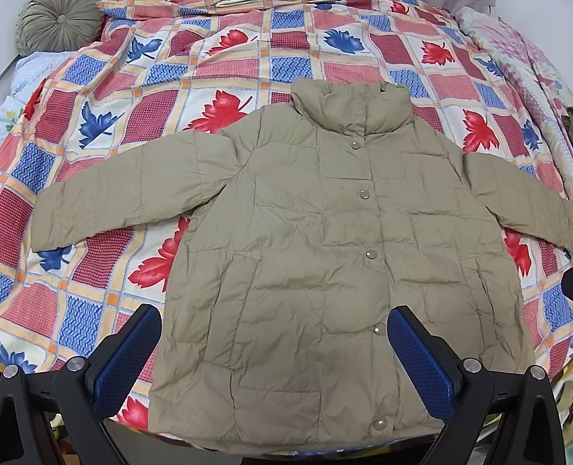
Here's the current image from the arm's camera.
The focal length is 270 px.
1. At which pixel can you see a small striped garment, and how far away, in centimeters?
not in frame
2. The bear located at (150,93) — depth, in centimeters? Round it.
no bear in this image
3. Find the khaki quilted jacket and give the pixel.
(314,263)
